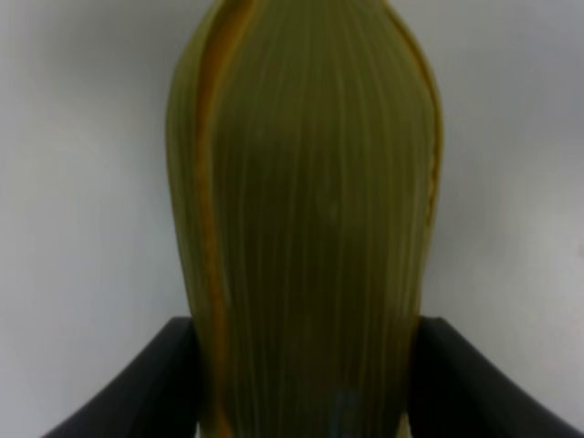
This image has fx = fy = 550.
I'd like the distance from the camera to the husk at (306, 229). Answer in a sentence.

The husk at (306, 229) is at a depth of 9.0 cm.

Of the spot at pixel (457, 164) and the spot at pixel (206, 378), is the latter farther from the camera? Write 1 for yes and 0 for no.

0

